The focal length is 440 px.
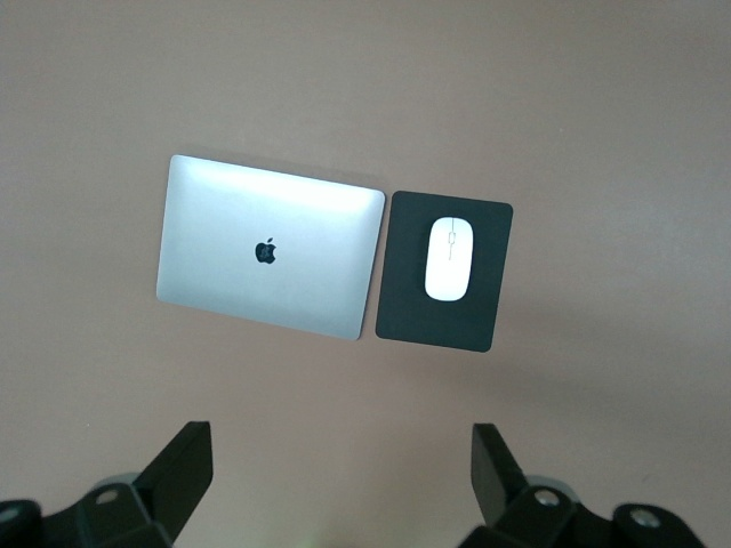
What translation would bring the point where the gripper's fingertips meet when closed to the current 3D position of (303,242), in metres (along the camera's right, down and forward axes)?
(-0.081, -0.113, 0.450)

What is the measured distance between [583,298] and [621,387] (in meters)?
0.140

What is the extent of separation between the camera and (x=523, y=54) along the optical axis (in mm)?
568

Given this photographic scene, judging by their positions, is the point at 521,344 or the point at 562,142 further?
the point at 521,344

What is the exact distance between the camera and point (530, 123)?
579mm

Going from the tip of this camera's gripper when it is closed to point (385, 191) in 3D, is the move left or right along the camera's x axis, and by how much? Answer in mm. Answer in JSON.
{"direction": "right", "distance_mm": 33}

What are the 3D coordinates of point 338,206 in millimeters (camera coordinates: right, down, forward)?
(-41, -99, 604)

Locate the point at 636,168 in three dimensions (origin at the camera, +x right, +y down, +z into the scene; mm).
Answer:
(351, -145, 576)

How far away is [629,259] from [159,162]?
0.664 m

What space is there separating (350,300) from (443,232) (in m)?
0.160

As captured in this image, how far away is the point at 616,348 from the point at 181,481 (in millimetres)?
627

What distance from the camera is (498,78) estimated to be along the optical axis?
57.4cm

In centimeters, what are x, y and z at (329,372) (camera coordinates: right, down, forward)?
(-5.8, 13.7, 64.6)

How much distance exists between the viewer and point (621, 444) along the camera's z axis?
2.059ft

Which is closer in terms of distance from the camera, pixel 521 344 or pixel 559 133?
pixel 559 133

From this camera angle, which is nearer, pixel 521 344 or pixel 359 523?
pixel 521 344

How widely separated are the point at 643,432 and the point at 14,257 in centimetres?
95.7

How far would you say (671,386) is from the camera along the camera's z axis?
611 mm

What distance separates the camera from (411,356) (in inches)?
24.94

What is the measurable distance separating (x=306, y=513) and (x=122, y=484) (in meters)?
0.649

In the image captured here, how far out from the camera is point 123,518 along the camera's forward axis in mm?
96

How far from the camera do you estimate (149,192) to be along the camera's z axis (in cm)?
63.1

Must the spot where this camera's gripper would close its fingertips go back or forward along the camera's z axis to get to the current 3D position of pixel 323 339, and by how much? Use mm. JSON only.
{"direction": "forward", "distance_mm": 476}

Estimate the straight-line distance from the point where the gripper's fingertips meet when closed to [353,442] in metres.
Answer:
0.526

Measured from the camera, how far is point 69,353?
2.213 feet
